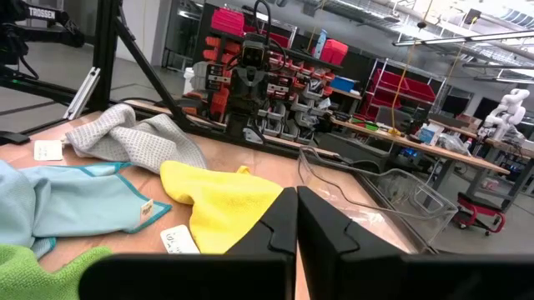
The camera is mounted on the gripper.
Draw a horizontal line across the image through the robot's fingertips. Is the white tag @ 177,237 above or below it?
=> Below
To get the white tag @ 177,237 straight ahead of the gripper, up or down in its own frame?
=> Down
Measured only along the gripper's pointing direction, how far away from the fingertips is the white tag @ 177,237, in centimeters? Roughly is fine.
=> Approximately 17 centimeters
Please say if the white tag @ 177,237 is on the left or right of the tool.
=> Left
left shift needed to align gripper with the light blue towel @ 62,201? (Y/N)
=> Y
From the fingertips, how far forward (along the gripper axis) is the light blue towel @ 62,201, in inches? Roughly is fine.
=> Approximately 7 inches
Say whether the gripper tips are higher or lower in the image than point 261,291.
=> Higher
